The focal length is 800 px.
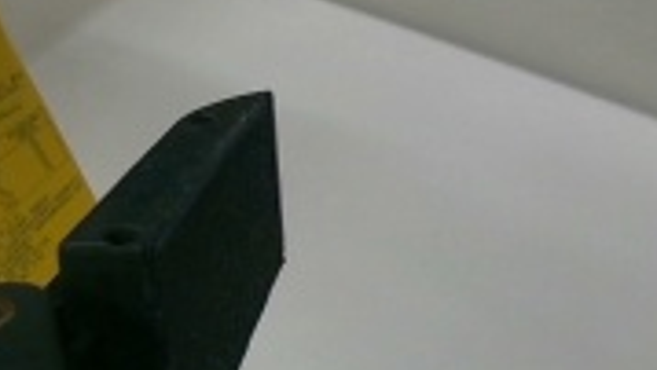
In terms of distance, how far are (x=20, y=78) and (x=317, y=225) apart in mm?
89

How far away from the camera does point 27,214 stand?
0.683 feet

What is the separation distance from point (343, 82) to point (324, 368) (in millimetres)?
105

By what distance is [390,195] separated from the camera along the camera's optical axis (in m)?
0.24

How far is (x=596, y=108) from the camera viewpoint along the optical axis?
0.25m

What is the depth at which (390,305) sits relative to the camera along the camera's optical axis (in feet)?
0.72

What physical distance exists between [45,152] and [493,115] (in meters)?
0.13

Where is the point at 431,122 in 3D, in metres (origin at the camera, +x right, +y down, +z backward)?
(0.034, -0.020, -0.259)

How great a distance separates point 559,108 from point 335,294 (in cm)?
9.6

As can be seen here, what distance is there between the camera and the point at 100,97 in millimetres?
290

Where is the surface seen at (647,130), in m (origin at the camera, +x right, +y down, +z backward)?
(0.102, -0.017, -0.242)

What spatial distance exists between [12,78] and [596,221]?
154 millimetres

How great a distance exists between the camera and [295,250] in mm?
236

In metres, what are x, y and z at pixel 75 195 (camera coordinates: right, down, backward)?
(-0.063, 0.002, -0.220)

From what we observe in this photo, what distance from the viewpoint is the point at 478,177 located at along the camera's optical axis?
241 mm

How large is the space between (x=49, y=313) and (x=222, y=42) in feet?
0.79

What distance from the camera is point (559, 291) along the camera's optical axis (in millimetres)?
213

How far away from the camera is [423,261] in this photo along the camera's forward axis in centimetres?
22.6
